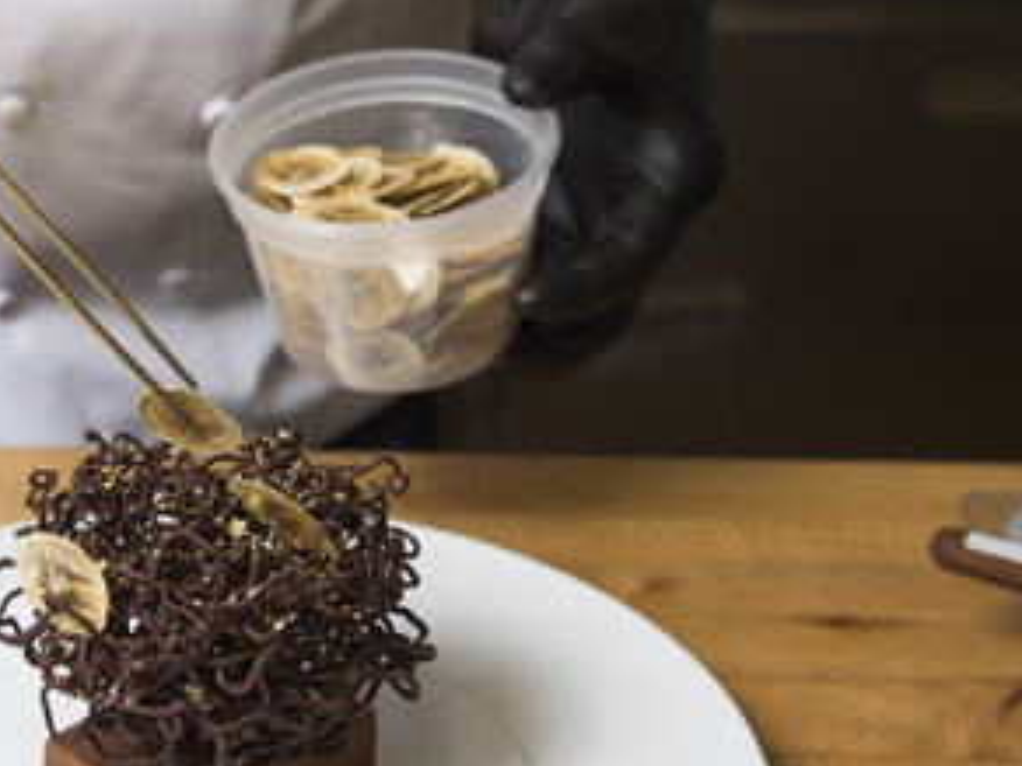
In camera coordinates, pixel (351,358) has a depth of 34 in.
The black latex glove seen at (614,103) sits 37 in from the camera.
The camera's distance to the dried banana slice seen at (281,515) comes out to 29 in.
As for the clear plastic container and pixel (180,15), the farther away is pixel (180,15).
